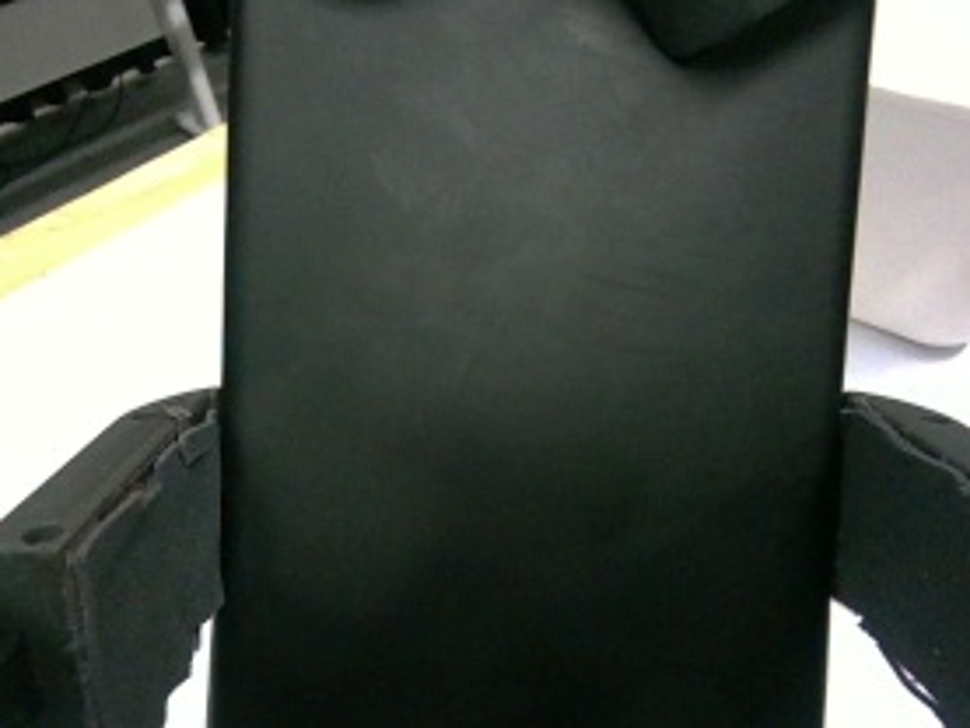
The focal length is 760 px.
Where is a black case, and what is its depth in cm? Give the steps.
Pixel: (541, 208)
Edges: (225, 394), (834, 416)
Size in the image = sqrt((834 - 225)**2 + (416 - 394)**2) = 609 px
Actual size ~ 7.1 cm
Depth = focal length * actual size / size in the image = 760 * 7.1 / 609 = 8.9 cm
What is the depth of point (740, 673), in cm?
8.9
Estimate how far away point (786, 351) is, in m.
0.087
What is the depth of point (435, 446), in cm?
8.9
